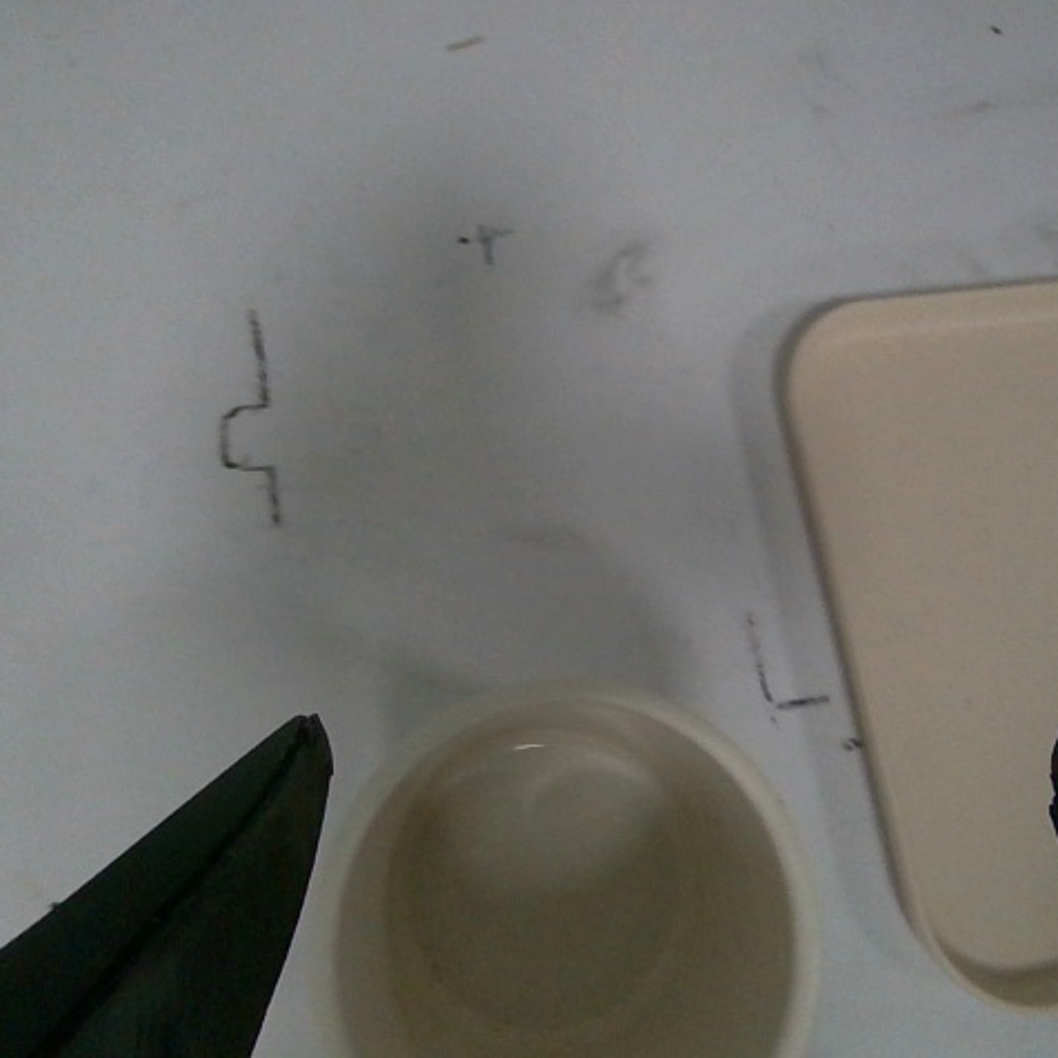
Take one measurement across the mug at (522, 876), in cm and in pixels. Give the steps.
Actual span ≈ 8.5 cm
Endpoints: (347, 876), (794, 876)
Span in pixels = 794 - 347 = 447 px
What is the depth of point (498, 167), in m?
0.297
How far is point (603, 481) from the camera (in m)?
0.273
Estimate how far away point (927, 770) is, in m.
0.259
